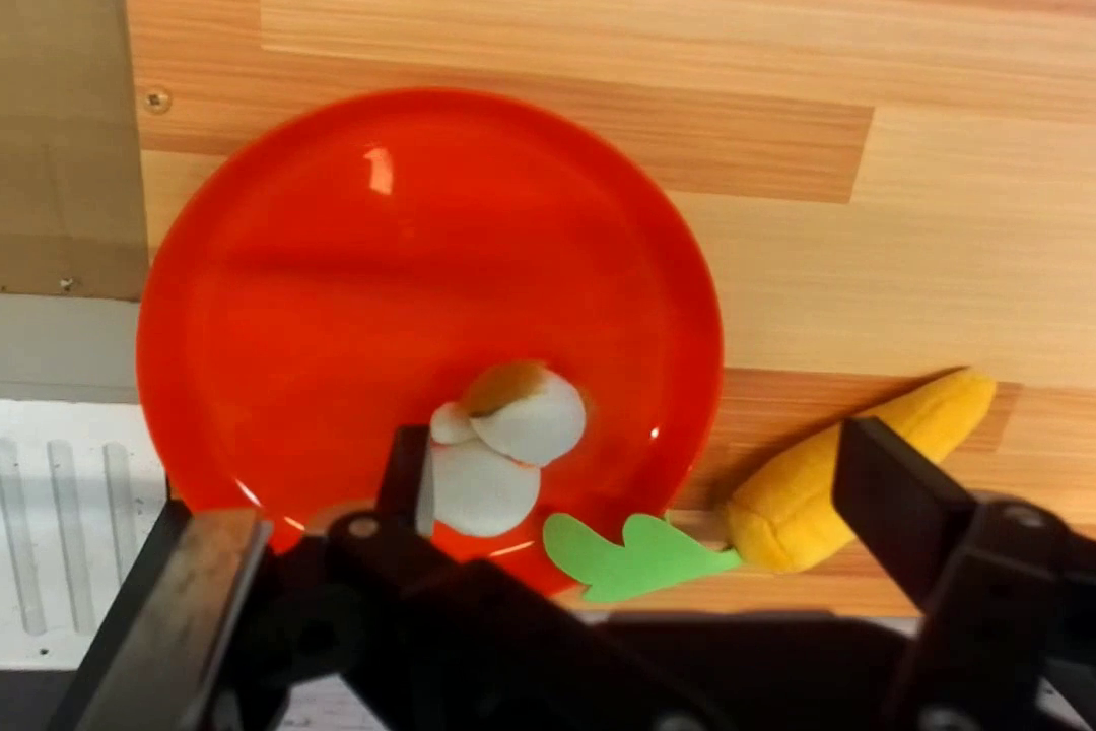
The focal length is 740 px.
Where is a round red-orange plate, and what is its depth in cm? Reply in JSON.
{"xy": [427, 240], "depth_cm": 23.2}
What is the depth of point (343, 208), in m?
0.227
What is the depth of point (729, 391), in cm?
26.2
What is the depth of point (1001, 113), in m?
0.229
